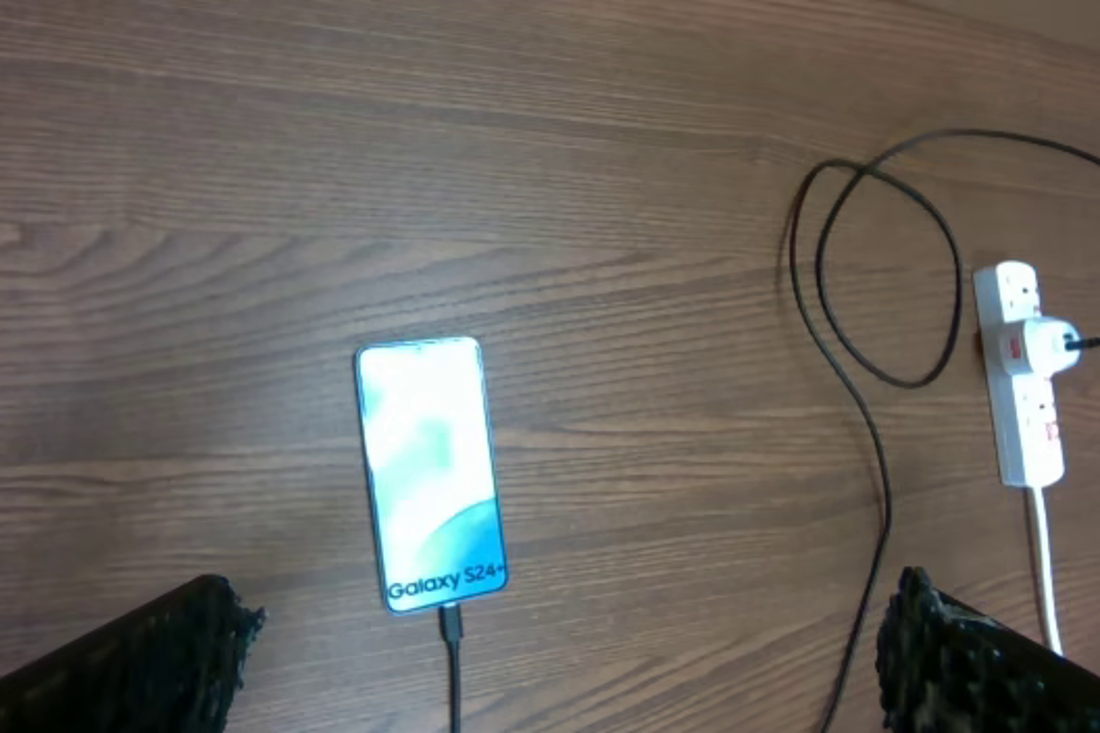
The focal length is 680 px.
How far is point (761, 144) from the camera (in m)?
0.55
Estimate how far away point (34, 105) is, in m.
0.35
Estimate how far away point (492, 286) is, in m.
0.44
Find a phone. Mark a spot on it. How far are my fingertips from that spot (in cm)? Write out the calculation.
Where the fingertips would meet: at (566, 615), depth ≈ 9.5 cm
Phone: at (419, 375), depth ≈ 40.8 cm
Forward = object depth − fingertip depth = 40.8 − 9.5 = 31.3 cm
Right of the fingertips ≈ -9.1 cm
Down from the fingertips ≈ -3.4 cm
Straight-line distance = √(forward² + right² + down²) = √(31.3² + (-9.1)² + (-3.4)²) = 32.8 cm
